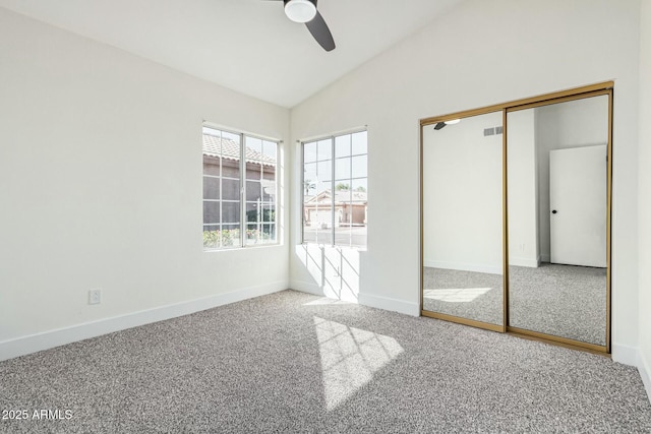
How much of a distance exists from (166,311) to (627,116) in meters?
4.19

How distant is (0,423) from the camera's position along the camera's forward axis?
1.72 meters

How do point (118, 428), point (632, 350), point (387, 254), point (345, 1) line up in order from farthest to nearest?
point (387, 254) → point (345, 1) → point (632, 350) → point (118, 428)

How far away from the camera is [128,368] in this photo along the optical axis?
7.57 ft

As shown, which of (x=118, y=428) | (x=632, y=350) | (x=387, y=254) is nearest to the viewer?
(x=118, y=428)

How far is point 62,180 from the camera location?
8.80ft

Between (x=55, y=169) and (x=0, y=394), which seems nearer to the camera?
(x=0, y=394)

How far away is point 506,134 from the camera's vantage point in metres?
3.02

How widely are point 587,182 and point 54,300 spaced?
4.35 metres

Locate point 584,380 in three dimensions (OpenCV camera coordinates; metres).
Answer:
(1.66, 1.05, 2.15)

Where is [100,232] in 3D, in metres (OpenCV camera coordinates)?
(-1.94, 0.13, 2.89)

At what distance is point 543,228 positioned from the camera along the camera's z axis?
9.66 ft

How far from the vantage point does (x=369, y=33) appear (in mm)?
3291

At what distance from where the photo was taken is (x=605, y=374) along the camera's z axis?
2223 millimetres

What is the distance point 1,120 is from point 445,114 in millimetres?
3621

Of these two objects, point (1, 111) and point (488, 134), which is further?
point (488, 134)

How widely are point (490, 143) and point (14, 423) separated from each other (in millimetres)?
3852

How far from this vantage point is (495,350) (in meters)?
2.62

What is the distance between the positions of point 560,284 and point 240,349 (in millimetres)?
2717

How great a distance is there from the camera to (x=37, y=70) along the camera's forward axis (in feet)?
8.41

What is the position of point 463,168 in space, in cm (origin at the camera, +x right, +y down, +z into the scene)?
(136, -48, 330)

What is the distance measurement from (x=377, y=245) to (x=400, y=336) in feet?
3.67
